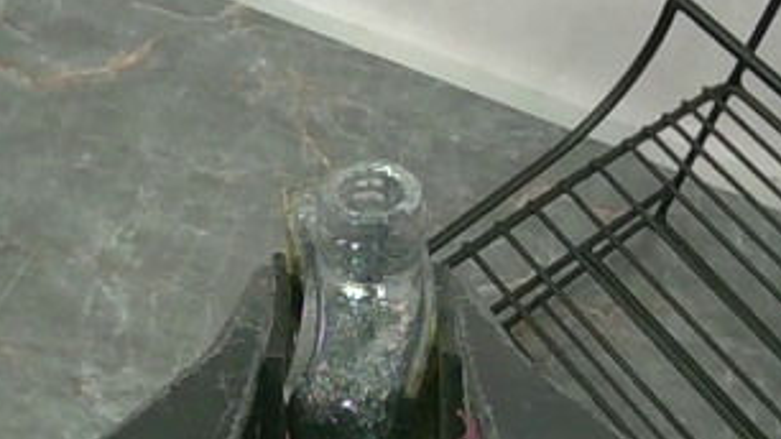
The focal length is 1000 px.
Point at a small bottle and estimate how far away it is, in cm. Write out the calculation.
Location: (363, 389)
Edges: (294, 352), (430, 352)
Size in pixels = 430 - 294 = 136 px
Physical size ~ 1.6 cm
Distance = focal length * physical size / size in pixels = 1000 * 1.6 / 136 = 11.8 cm
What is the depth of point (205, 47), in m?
0.643
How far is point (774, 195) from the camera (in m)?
0.594
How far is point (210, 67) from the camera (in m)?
0.634
